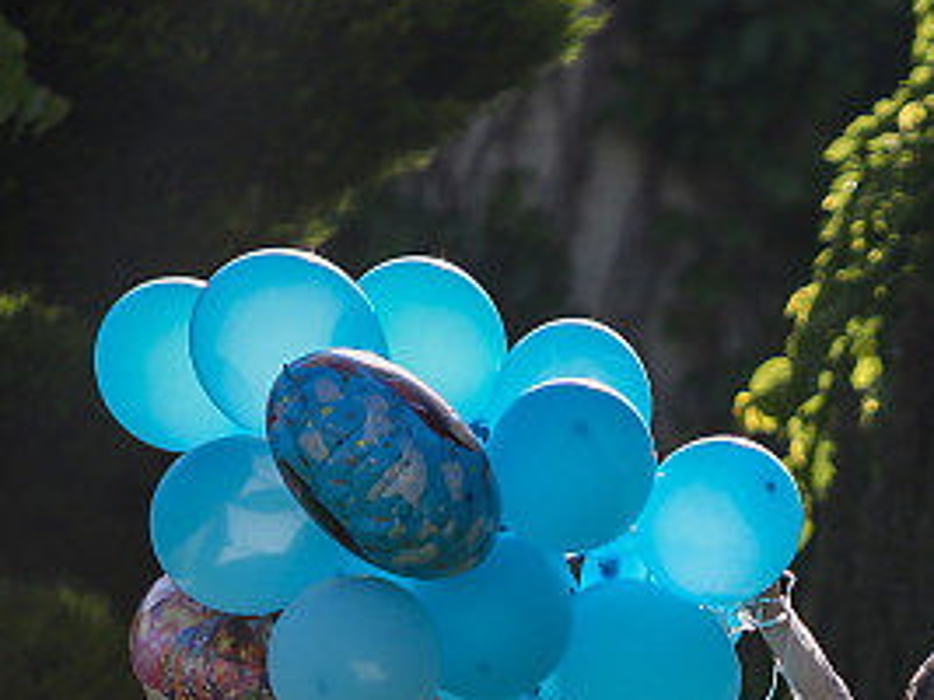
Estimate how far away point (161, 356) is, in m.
10.836
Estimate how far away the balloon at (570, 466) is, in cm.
1022.7
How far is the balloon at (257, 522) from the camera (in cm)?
1024.2
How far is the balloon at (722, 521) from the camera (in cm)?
1107.0
